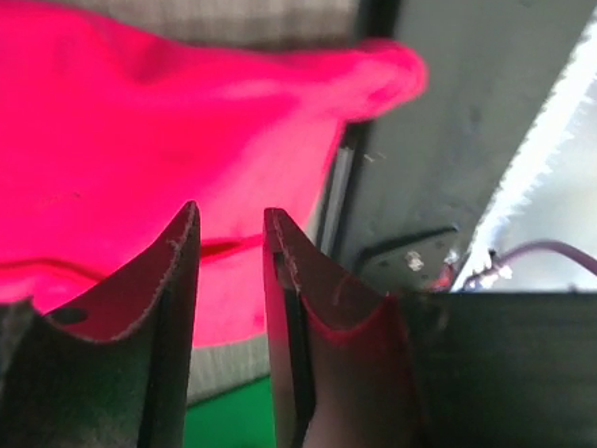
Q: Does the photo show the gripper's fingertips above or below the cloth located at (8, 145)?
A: In the photo, the gripper's fingertips are below the cloth located at (8, 145).
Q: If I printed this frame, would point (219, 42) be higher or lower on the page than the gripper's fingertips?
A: In the frame, point (219, 42) appears higher than the gripper's fingertips.
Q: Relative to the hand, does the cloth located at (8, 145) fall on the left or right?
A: To reach the cloth located at (8, 145), the hand has to go left.
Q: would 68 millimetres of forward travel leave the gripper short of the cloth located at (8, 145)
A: No.
